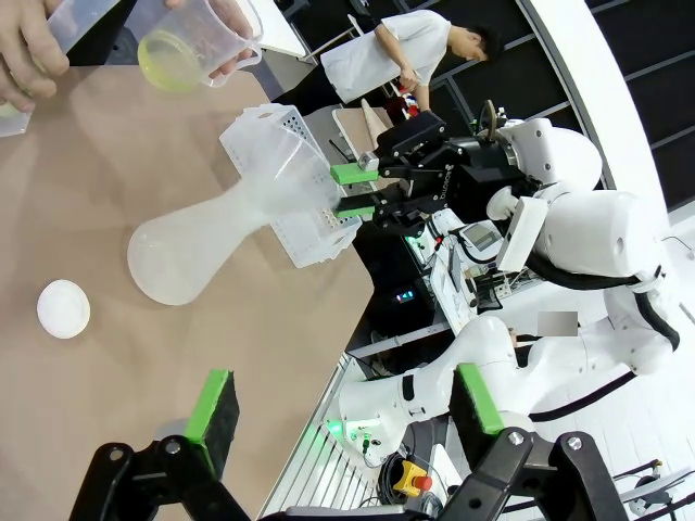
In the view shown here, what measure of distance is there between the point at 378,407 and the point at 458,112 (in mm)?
4006

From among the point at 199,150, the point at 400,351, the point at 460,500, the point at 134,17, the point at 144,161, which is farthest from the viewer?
the point at 400,351

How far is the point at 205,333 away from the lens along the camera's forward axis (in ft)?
1.469

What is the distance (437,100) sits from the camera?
13.317 ft

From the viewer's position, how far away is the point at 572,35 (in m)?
3.095

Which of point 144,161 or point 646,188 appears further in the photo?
point 646,188

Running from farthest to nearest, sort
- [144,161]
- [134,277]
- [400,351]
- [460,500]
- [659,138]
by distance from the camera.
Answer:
[659,138] > [400,351] > [144,161] > [134,277] > [460,500]

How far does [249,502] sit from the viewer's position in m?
0.389

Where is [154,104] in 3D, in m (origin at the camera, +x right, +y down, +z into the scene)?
(-0.286, -0.243, 0.504)

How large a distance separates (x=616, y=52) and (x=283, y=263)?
4.412m

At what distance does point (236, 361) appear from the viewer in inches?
18.53

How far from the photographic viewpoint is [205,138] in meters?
0.587

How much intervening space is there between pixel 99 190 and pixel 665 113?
4.915 meters

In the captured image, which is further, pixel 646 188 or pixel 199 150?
pixel 646 188

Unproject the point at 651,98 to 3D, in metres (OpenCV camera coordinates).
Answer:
(3.311, -1.843, 3.055)

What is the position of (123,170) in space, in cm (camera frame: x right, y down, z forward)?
(-27.2, -11.8, 41.7)

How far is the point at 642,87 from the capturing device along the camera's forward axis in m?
3.043

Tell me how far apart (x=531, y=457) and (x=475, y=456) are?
0.022 metres

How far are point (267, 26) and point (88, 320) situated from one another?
1094 mm

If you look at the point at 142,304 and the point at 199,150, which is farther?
the point at 199,150

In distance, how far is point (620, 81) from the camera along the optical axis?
310.5cm

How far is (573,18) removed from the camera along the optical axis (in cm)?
301.3

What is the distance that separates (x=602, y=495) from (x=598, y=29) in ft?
15.225
